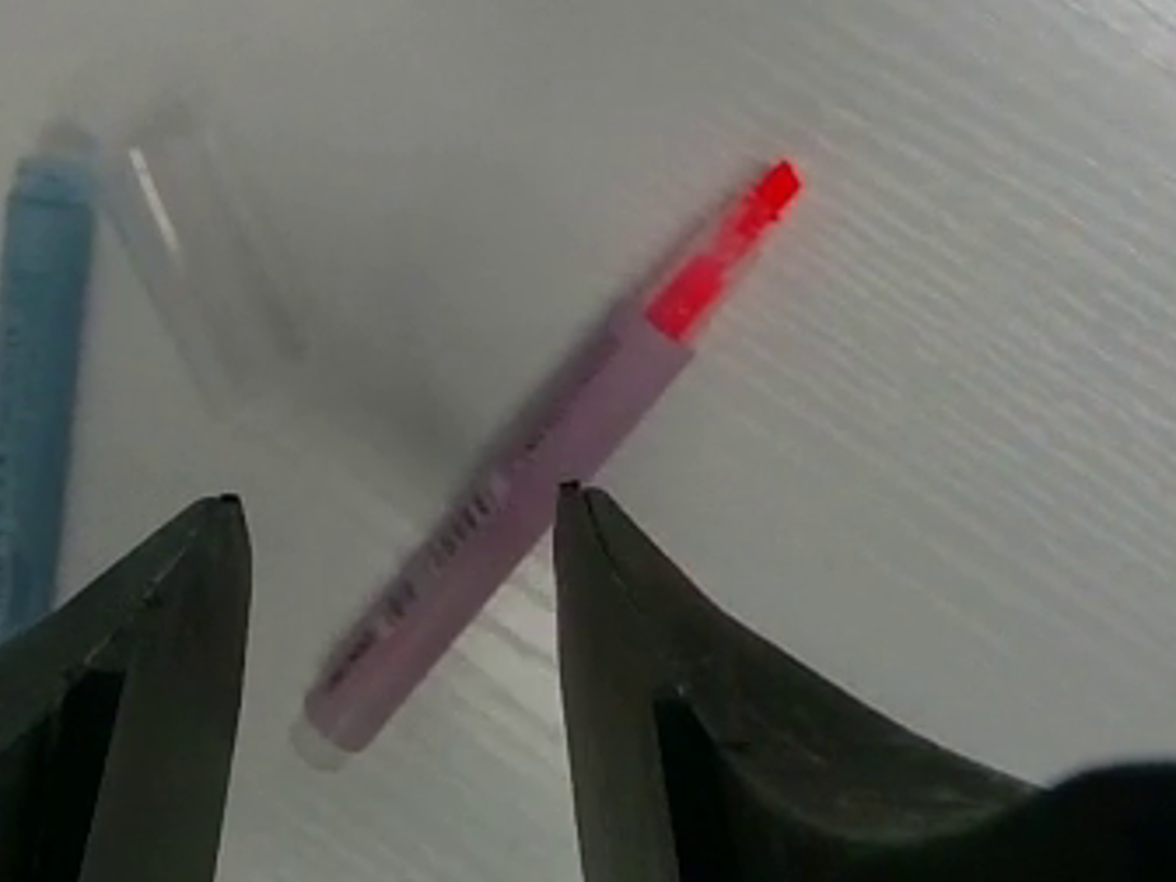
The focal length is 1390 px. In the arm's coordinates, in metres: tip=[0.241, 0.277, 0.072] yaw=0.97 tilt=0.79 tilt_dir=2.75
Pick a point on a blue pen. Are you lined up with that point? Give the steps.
Blue pen: pixel (29, 411)
Going straight down, the gripper lands at: (472, 450)
Gap right in the image ≈ -0.065 m
Gap up in the image ≈ 0.004 m
Image right, in the arm's axes = (cos(yaw), sin(yaw)) = (cos(0.97), sin(0.97)) = (0.565, 0.825)
Image up, in the arm's axes = (-sin(yaw), cos(yaw)) = (-0.825, 0.565)
Move = gap right × image right + gap up × image up = -0.065 × (0.565, 0.825) + 0.004 × (-0.825, 0.565) = (-0.040, -0.051) m
Target = tip + move = (0.241, 0.277) + (-0.040, -0.051) = (0.201, 0.226) m
Distance to move = √((-0.040)² + (-0.051)²) = 0.065 m
Lined up (within 0.02 m)? 0.065 ≥ 0.02, so no
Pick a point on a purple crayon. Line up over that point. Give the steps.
Purple crayon: pixel (530, 474)
Going straight down, the gripper lands at: (472, 450)
Gap right in the image ≈ 0.007 m
Gap up in the image ≈ -0.004 m
Image right, in the arm's axes = (cos(yaw), sin(yaw)) = (cos(0.97), sin(0.97)) = (0.565, 0.825)
Image up, in the arm's axes = (-sin(yaw), cos(yaw)) = (-0.825, 0.565)
Move = gap right × image right + gap up × image up = 0.007 × (0.565, 0.825) + (-0.004) × (-0.825, 0.565) = (0.007, 0.004) m
Target = tip + move = (0.241, 0.277) + (0.007, 0.004) = (0.248, 0.281) m
Distance to move = √(0.007² + 0.004²) = 0.008 m
Lined up already (within 0.02 m)? 0.008 < 0.02, so yes
